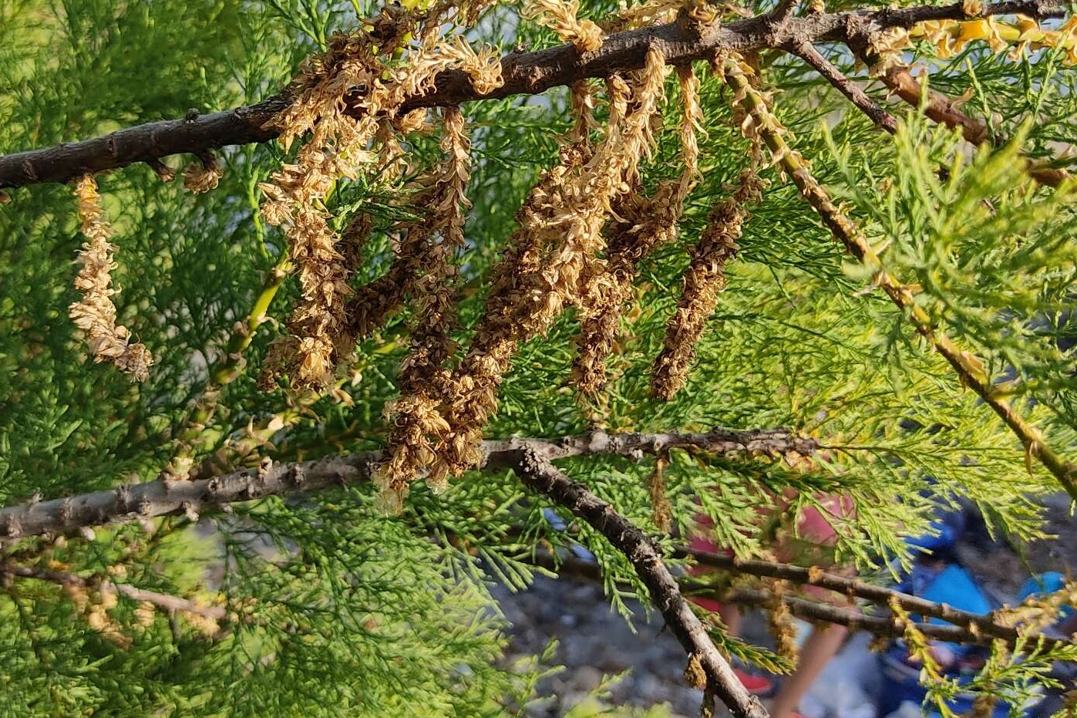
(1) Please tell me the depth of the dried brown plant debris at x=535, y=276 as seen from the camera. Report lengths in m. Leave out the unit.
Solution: 0.159
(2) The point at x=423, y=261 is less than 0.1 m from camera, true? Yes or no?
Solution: no
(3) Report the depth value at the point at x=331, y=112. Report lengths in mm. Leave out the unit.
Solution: 158
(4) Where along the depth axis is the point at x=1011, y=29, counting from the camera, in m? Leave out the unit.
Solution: 0.158
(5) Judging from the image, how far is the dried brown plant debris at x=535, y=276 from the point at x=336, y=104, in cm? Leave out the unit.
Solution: 3.6
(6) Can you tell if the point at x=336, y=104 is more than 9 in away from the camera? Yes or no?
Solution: no
